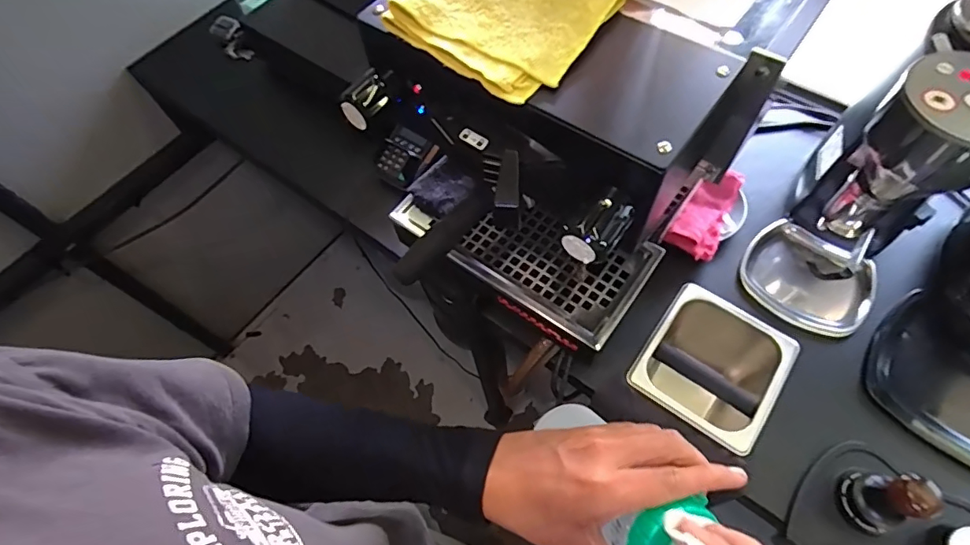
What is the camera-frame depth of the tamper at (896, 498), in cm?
52.9
